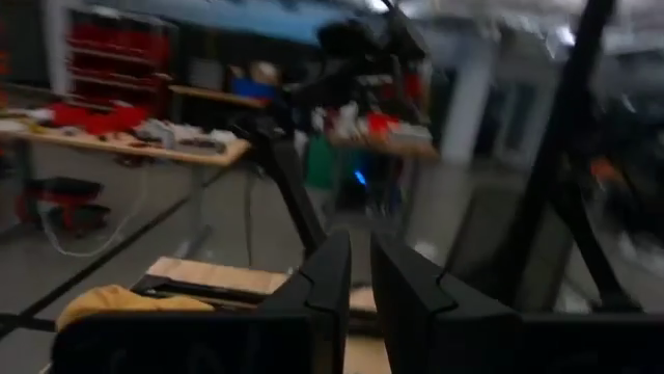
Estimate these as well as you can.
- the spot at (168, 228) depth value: 289.1 centimetres
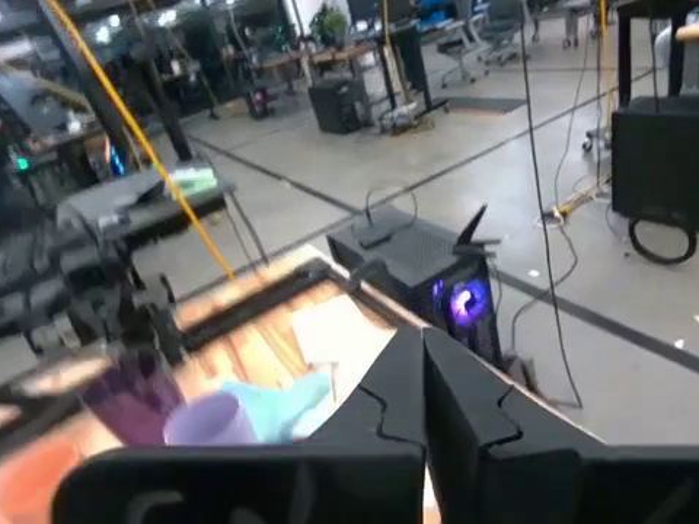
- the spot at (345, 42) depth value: 518.7 centimetres
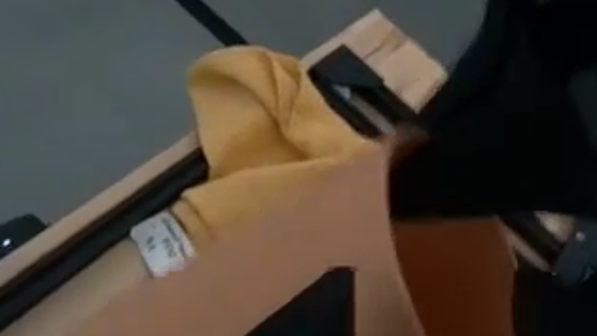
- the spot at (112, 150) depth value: 155.0 centimetres
